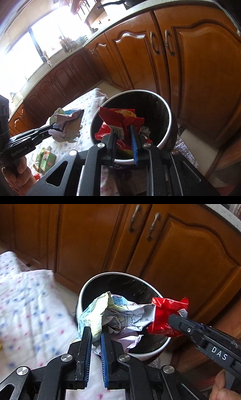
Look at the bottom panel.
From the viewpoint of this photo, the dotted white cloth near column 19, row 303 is 0.22 m away.
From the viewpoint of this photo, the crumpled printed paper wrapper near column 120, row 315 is 0.13 m away.
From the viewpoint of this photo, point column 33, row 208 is 0.54 m away.
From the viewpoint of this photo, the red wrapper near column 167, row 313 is 0.19 m away.
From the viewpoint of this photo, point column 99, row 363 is 0.21 m away.
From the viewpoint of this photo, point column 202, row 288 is 0.49 m away.
